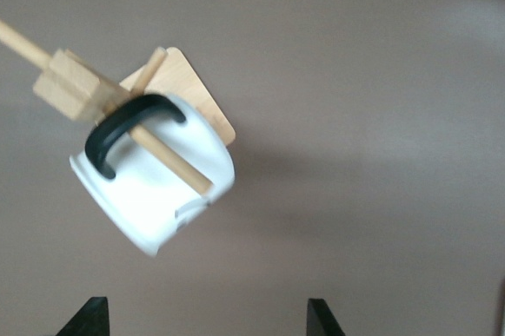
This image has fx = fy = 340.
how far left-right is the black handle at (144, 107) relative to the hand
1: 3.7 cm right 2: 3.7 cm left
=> 2
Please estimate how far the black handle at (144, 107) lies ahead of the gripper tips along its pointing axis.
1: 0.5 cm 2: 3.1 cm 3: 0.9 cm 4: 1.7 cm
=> 2
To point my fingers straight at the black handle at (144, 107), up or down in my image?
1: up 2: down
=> 1
